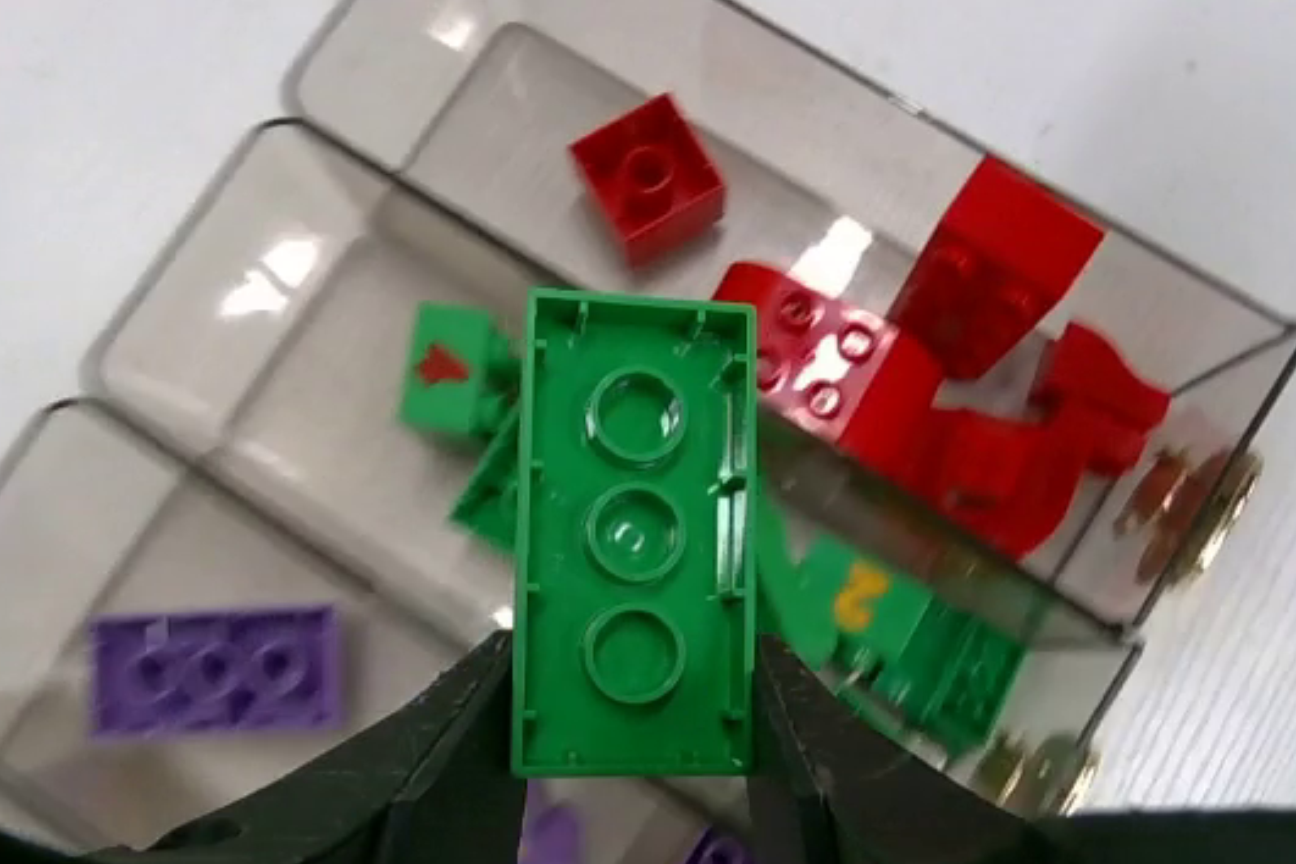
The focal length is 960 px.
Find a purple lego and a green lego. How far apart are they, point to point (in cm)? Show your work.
Purple lego: at (179, 669), depth ≈ 23.9 cm
Green lego: at (633, 633), depth ≈ 12.6 cm
Offset in the image plane ≈ 12.0 cm
Depth offset = 23.9 − 12.6 = 11.3 cm
Total distance = √(offset in the image plane² + depth offset²) = √(12.0² + 11.3²) = 16.5 cm
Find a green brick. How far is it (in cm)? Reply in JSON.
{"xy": [486, 504], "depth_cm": 24.4}
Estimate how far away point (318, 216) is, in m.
0.263
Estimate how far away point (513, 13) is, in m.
0.283
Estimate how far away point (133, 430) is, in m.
0.209
